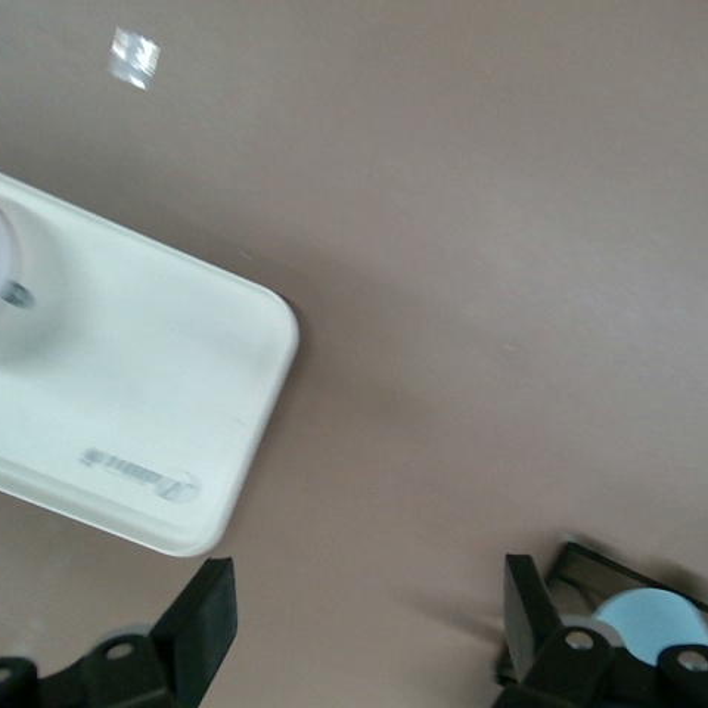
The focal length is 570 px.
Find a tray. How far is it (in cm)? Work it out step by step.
Position in the image: (106, 400)
Opposite edges: (14, 496), (122, 227)
Size in pixels = sqrt((122 - 14)**2 + (496 - 227)**2) = 290 px
True size ~ 22.2 cm
Distance from the camera = focal length * true size / size in pixels = 570 * 22.2 / 290 = 43.6 cm
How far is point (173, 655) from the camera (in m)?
0.115
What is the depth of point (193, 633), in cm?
12.4
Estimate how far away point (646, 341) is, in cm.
41.7
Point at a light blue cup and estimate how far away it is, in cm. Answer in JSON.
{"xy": [661, 620], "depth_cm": 35.8}
